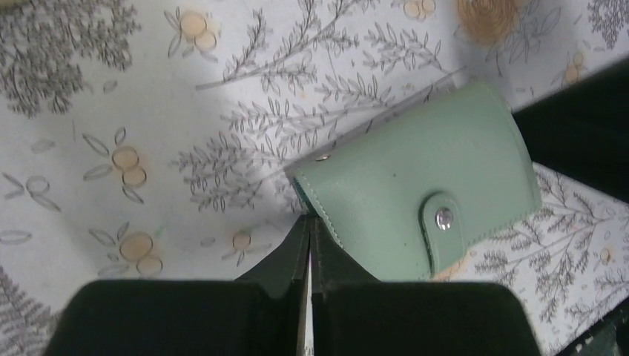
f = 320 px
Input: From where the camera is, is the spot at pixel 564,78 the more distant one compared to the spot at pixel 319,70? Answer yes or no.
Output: Yes
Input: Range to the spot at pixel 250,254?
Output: ~14.6 cm
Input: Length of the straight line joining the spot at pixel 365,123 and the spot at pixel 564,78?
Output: ~13.9 cm
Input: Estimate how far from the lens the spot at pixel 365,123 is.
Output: ~15.7 cm
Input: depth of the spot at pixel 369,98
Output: ~15.6 cm
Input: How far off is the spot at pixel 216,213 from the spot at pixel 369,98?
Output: ~9.0 cm
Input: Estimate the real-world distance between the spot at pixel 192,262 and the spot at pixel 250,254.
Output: ~2.5 cm
